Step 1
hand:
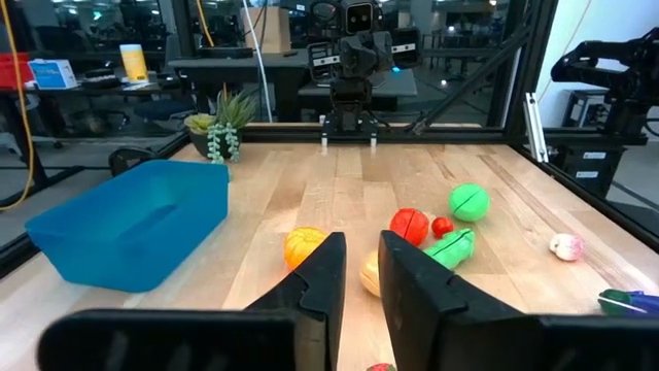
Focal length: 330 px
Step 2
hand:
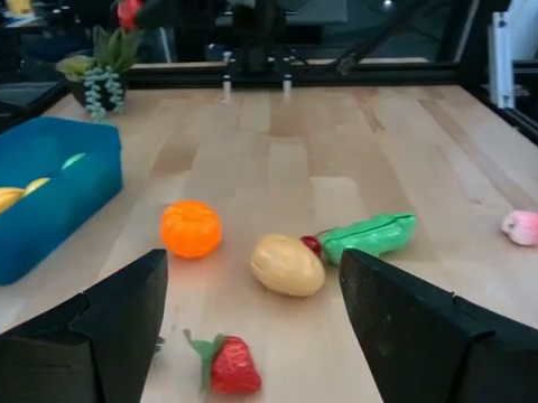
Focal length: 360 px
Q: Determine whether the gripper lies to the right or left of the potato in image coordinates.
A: Left
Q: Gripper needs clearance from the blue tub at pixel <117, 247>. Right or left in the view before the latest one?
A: Right
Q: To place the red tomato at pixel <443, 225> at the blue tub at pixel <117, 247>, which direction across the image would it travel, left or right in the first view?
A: Left
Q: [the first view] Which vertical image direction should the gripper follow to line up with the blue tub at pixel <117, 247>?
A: Down
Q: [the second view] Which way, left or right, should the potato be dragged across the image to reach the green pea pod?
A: Right
